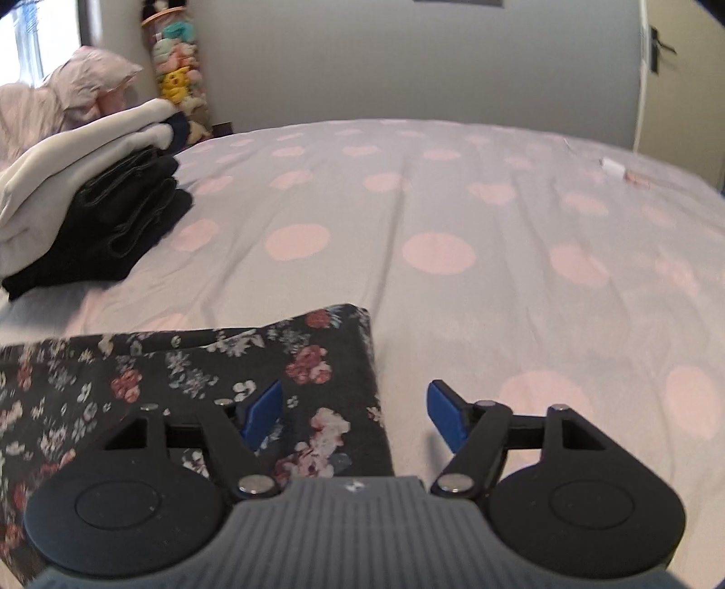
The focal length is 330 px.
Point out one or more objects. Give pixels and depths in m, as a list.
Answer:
- bed (453, 204): 0.383 m

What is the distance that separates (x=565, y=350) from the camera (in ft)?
0.680

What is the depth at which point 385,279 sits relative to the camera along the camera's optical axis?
0.927 feet

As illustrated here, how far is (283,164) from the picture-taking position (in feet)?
1.805

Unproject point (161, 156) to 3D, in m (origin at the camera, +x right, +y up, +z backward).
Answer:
(-0.278, 0.209, -0.396)

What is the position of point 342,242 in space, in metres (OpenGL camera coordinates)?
(-0.013, 0.060, -0.331)

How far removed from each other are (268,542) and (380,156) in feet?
1.870

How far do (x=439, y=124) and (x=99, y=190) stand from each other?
2.474 feet

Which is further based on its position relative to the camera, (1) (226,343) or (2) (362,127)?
(2) (362,127)

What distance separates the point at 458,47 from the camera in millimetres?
1164

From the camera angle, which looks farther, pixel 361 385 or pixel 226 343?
pixel 226 343

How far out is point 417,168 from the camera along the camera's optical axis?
1.587 feet

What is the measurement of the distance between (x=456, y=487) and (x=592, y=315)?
249 mm

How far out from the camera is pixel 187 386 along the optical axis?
199 mm

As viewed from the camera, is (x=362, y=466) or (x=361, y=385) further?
(x=361, y=385)

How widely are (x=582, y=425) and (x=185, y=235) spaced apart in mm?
430

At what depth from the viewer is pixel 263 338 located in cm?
20.6

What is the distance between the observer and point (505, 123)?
52.20 inches
